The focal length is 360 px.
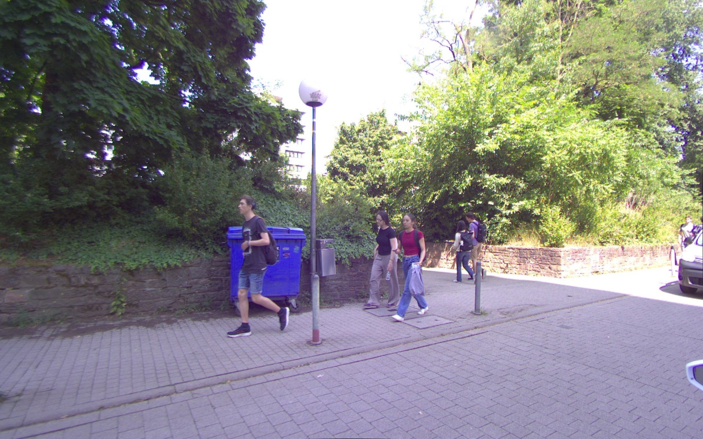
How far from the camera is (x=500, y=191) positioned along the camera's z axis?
1232 centimetres

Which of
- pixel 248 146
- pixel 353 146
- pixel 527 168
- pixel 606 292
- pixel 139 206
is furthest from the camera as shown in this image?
pixel 353 146

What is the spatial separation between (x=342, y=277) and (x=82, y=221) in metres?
4.66

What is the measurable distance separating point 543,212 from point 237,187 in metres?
9.02

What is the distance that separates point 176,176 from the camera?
229 inches

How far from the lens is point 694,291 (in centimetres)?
827

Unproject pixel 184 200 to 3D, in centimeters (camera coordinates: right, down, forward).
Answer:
(-286, -35, 607)

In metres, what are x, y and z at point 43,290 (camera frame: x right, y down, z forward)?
(-4.45, 0.94, 5.16)

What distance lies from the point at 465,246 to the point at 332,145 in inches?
477

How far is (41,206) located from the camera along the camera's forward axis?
525cm

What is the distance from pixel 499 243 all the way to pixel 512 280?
2.53m

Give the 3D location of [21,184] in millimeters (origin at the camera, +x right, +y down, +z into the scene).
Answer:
(-4907, -535, 5322)

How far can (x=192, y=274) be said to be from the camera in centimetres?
596

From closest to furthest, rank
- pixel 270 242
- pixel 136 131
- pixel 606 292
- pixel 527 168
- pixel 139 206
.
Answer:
pixel 270 242 < pixel 136 131 < pixel 139 206 < pixel 606 292 < pixel 527 168

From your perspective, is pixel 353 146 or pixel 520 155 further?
pixel 353 146

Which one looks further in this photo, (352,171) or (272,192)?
(352,171)

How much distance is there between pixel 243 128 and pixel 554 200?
33.6ft

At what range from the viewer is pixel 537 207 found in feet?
37.0

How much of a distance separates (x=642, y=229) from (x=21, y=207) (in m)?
18.2

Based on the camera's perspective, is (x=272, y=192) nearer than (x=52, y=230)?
No

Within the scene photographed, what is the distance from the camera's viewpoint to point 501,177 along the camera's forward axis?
37.3 ft

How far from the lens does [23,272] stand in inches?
202

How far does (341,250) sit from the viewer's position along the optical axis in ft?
23.2
